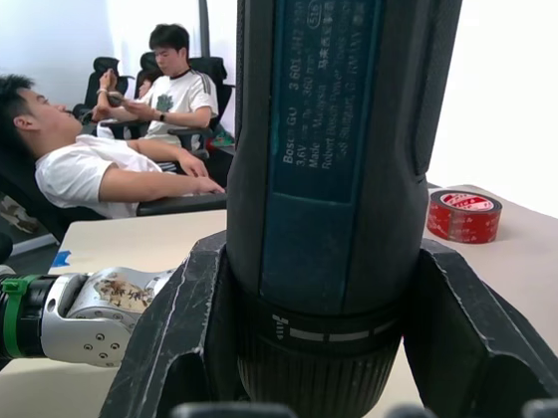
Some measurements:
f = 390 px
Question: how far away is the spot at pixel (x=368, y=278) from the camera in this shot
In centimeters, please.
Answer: 6.5 centimeters

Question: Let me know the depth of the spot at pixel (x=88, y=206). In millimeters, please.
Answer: 1052 millimeters

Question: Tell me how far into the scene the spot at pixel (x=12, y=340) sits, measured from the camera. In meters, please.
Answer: 0.265 meters

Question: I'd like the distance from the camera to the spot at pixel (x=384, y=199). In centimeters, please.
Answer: 6.0 centimeters

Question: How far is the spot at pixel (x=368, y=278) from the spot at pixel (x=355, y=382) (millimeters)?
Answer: 25 millimeters

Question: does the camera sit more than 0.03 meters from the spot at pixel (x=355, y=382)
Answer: Yep

